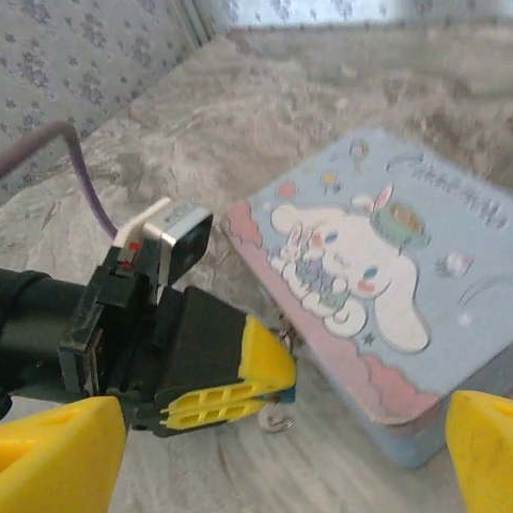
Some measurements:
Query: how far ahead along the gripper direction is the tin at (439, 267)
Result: 10.9 centimetres
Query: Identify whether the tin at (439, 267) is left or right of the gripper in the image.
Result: Right
